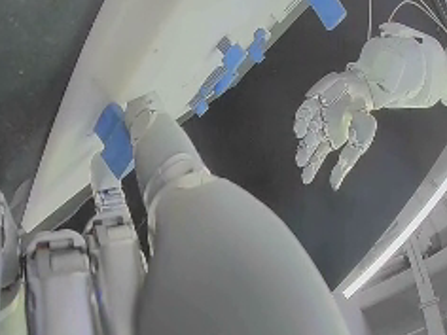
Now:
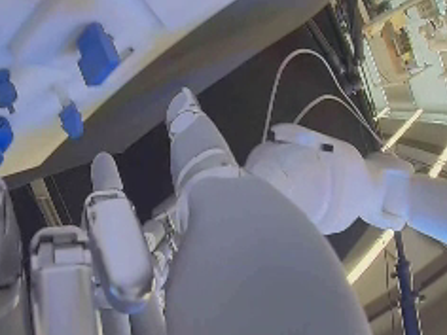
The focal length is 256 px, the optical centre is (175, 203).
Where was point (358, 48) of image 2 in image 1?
out of view
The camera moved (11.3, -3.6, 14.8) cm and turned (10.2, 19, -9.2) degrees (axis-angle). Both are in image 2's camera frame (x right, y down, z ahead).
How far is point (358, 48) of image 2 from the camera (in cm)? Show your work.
Same point in image 1: out of view, so can't triangulate
Depth by eye ≈ 52.7 cm
